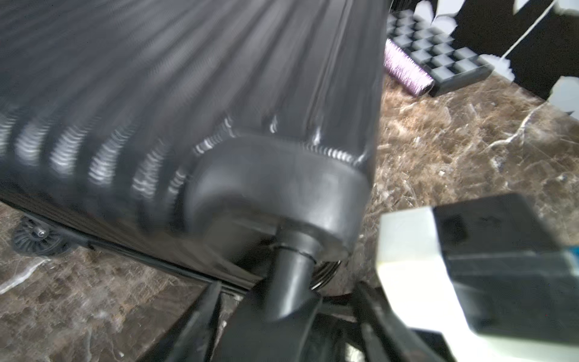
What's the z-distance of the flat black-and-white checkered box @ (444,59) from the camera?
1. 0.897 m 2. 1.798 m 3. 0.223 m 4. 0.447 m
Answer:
4
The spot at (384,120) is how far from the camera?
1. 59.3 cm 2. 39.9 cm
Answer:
2
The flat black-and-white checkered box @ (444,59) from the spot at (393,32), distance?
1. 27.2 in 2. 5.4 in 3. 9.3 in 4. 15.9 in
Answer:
2
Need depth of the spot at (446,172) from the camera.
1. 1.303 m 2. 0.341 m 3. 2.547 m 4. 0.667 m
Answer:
2
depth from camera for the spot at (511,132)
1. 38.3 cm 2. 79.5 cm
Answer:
1
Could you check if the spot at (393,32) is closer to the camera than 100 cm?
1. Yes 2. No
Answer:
1
